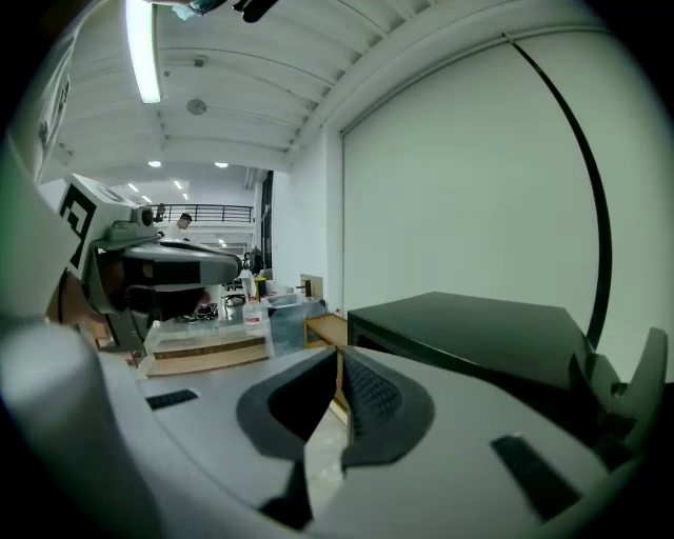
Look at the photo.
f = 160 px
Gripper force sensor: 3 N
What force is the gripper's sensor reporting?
3 N
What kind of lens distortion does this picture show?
Fisheye, with dark rounded corners
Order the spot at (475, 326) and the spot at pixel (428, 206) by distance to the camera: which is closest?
spot at (475, 326)
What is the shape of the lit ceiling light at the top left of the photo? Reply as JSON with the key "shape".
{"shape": "long narrow bar"}
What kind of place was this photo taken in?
It was taken in a large, white-walled indoor space that looks like a workshop or lab.
